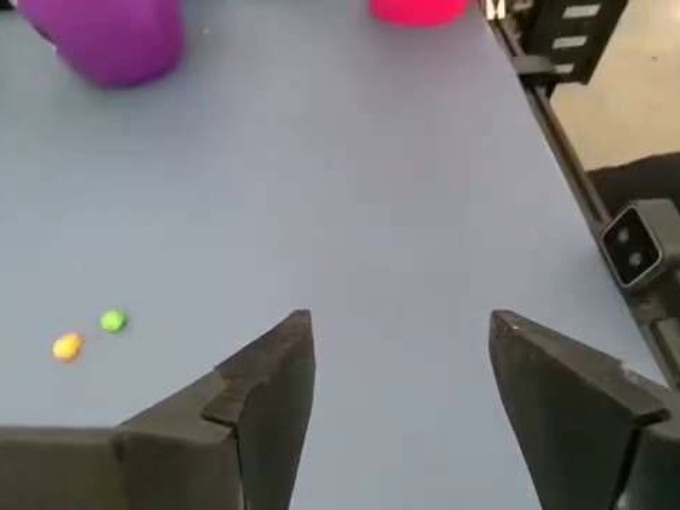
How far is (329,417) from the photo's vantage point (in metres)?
0.268

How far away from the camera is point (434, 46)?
1.482ft

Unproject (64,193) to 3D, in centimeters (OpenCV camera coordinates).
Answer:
(-21.9, -4.9, 37.3)

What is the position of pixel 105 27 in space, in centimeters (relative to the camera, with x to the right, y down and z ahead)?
(-18.9, -18.4, 37.9)

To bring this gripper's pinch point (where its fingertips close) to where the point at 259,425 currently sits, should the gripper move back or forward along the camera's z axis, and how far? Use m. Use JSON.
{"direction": "back", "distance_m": 0.041}

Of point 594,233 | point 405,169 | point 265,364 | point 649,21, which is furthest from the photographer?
point 649,21

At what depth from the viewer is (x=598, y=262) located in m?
0.313

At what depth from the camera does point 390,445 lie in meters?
0.258

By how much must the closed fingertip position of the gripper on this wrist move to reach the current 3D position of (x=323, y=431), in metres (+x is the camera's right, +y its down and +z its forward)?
(-0.024, 0.081, 0.155)

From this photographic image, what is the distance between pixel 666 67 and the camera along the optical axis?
158.9cm

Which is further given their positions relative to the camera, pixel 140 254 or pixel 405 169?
pixel 405 169

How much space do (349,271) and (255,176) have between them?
11.7 centimetres

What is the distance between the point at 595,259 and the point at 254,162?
0.886 ft

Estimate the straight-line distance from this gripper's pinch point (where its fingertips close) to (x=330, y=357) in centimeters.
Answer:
18.5

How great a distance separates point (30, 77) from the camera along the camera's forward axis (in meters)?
0.455

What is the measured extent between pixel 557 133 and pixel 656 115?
4.667ft

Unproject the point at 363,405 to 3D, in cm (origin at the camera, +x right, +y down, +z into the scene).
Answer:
(1.4, 8.9, 27.0)

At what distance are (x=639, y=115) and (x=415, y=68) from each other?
55.37 inches

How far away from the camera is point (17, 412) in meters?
0.280

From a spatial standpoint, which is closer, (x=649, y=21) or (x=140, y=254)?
(x=140, y=254)

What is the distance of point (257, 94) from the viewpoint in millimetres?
425

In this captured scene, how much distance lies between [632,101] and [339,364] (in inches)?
65.74

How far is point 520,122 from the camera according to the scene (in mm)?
389

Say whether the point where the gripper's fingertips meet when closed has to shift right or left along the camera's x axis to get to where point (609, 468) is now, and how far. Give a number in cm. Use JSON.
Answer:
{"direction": "right", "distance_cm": 2.2}

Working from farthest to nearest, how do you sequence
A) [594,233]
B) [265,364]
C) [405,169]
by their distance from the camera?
[405,169]
[594,233]
[265,364]

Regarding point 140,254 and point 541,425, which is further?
point 140,254

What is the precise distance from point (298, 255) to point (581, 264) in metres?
0.199
